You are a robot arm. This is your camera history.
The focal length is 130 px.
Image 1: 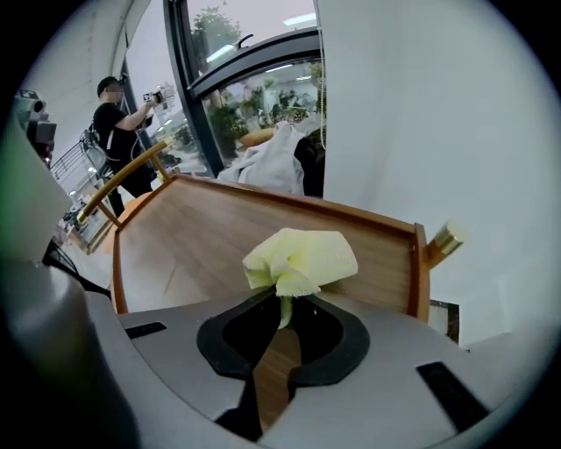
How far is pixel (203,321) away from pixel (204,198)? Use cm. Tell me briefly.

Between pixel (203,321) and pixel (204,198), the distance is 25 centimeters.

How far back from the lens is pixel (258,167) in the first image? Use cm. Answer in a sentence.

Looking through the camera, pixel (258,167) in the first image is about 40 centimeters away.

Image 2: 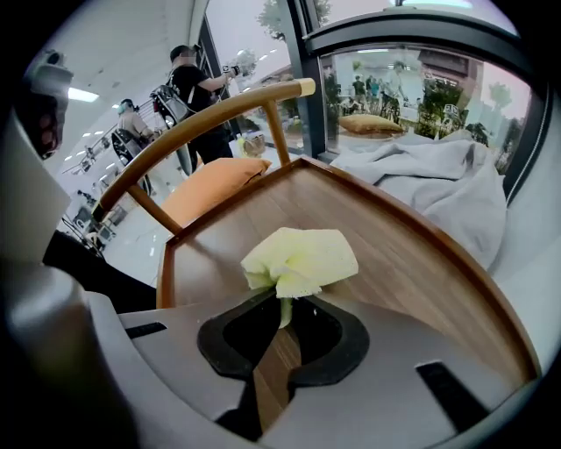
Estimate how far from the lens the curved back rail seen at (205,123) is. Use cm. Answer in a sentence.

From the lens, the curved back rail seen at (205,123) is about 13 centimeters away.

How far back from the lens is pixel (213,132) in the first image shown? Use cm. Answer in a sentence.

The depth of pixel (213,132) in the first image shown is 79 centimeters.

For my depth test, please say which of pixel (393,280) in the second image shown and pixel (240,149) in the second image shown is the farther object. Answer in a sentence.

For pixel (393,280) in the second image shown versus pixel (240,149) in the second image shown, the deeper object is pixel (240,149) in the second image shown.

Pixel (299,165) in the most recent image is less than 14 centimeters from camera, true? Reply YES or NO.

NO.

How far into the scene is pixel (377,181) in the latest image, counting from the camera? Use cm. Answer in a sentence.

Pixel (377,181) in the latest image appears at a camera distance of 36 centimeters.

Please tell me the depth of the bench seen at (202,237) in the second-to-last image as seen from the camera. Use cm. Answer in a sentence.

The bench seen at (202,237) in the second-to-last image has a depth from the camera of 17 centimeters.

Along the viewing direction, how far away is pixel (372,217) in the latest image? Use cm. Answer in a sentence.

From where the picture was taken, pixel (372,217) in the latest image is about 13 centimeters away.

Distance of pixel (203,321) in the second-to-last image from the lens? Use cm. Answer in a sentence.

Looking through the camera, pixel (203,321) in the second-to-last image is about 5 centimeters away.

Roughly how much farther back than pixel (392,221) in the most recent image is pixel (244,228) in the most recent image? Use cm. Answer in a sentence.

Depth-wise, pixel (244,228) in the most recent image exceeds pixel (392,221) in the most recent image by 5 centimeters.

